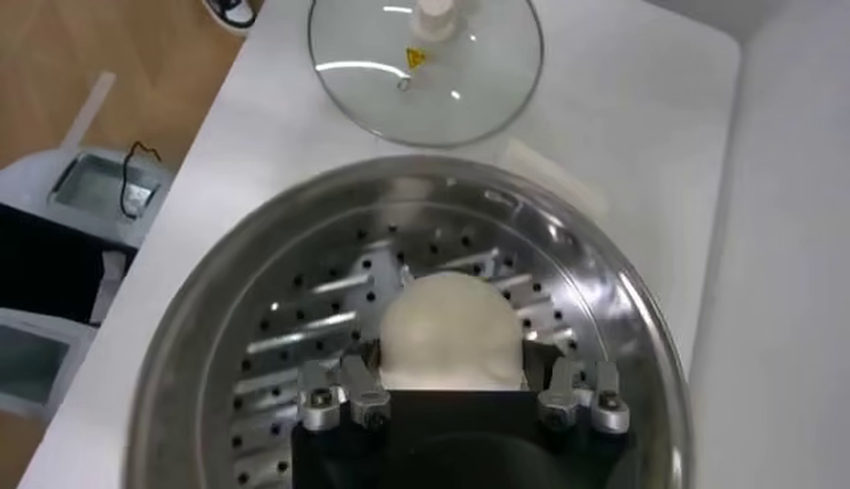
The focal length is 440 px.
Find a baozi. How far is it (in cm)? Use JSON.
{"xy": [449, 332], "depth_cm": 22.7}
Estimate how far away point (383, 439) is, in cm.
14.1
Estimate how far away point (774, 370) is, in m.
0.379
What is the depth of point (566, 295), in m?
0.312
